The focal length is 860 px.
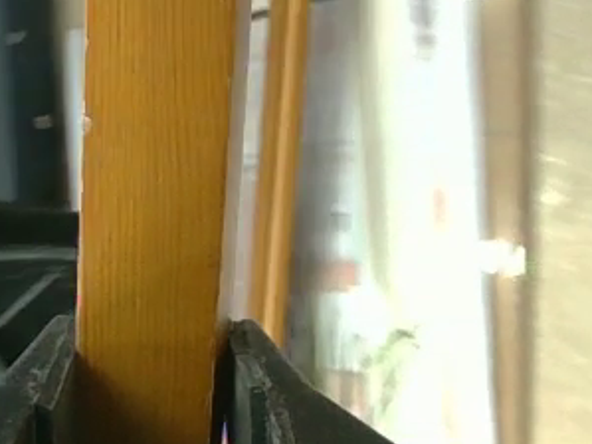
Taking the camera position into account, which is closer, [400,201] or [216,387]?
[216,387]

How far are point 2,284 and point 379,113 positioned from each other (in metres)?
0.198

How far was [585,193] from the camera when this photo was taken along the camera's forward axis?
37.4cm

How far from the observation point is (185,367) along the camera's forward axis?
0.394 feet

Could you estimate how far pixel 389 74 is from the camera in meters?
0.425

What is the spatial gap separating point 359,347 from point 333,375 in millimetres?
19

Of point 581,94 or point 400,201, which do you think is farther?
point 400,201

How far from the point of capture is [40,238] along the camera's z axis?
17.89 inches

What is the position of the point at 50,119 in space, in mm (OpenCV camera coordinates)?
(-175, -73, 595)

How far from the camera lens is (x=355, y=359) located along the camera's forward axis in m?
0.444

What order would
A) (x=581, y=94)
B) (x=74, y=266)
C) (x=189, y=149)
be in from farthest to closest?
(x=74, y=266) > (x=581, y=94) > (x=189, y=149)

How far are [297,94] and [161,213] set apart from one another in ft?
1.046

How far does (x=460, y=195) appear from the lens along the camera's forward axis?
405 mm

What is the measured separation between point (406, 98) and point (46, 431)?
344 mm

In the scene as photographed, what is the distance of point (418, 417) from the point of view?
1.382 feet

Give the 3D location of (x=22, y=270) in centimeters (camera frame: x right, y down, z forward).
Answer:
(-13.0, 2.3, 39.3)

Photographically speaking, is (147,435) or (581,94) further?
(581,94)

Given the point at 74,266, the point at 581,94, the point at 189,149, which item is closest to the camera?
the point at 189,149

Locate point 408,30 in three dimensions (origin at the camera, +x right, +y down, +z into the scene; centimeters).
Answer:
(5.0, -8.9, 41.7)

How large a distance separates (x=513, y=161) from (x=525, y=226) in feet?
0.094

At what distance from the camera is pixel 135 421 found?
121mm

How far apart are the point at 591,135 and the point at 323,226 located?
0.138m

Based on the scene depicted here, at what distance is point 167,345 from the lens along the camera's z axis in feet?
0.391
